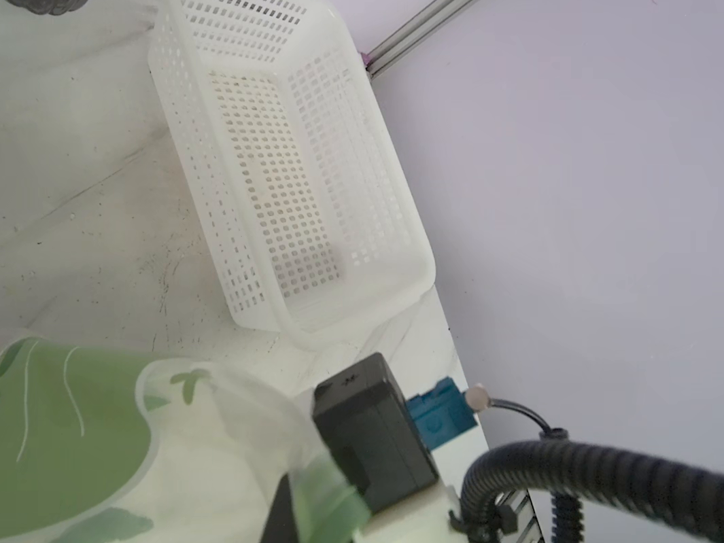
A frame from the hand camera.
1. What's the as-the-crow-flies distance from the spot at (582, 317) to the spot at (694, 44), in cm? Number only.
35.5
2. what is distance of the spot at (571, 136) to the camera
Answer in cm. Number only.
69.0
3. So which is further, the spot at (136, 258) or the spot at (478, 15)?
spot at (478, 15)
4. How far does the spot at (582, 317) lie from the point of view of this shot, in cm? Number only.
71.0
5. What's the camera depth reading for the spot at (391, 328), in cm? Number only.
63.9
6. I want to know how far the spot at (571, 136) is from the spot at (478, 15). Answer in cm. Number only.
24.0
